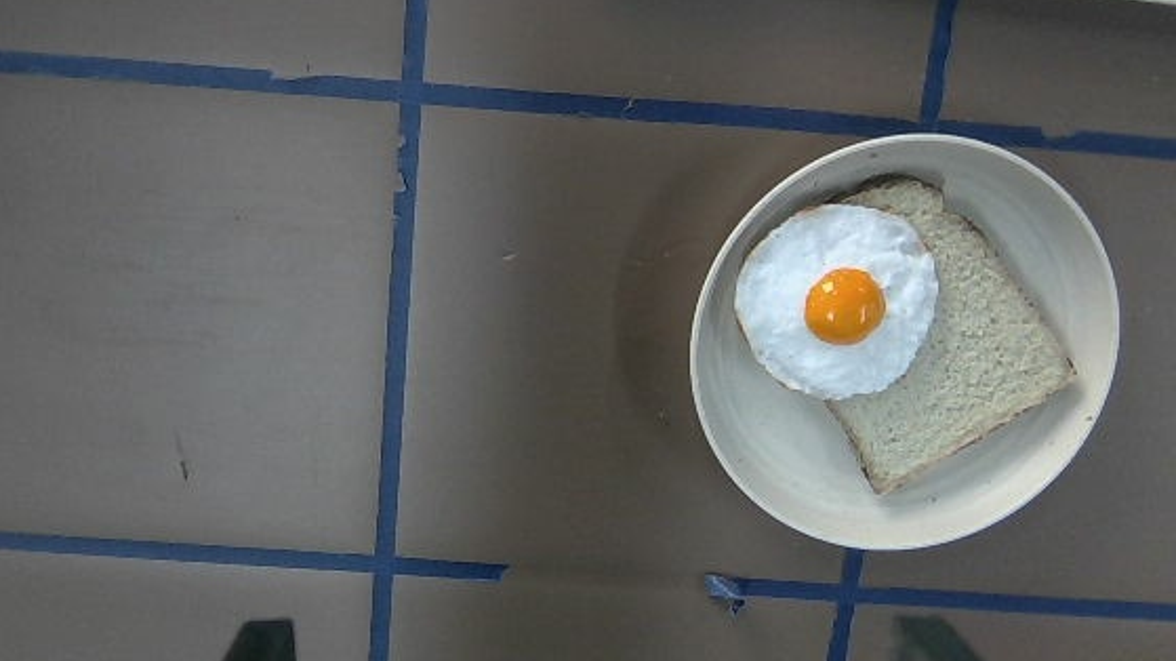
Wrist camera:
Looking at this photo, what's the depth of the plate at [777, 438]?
48.2 centimetres

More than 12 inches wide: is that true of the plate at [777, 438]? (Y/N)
N

